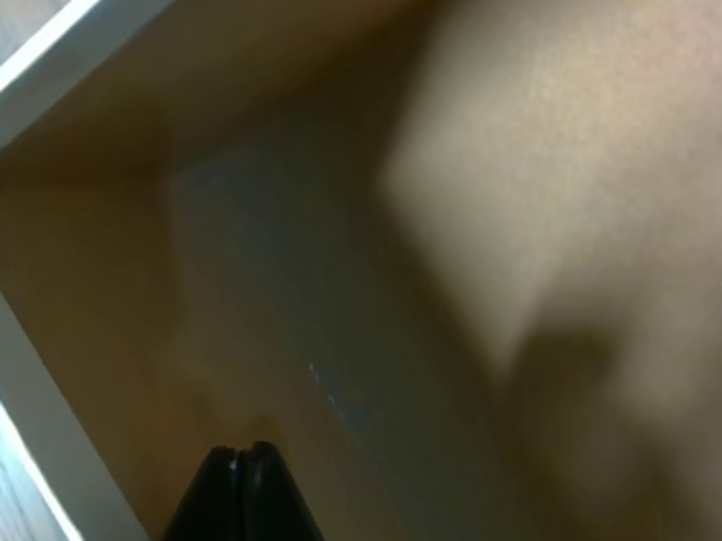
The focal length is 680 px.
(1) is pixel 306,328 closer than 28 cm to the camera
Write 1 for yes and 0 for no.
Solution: 1
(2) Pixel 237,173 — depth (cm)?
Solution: 17.2 cm
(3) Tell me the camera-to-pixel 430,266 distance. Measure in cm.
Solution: 17.2 cm
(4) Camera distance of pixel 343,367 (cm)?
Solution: 18.0 cm
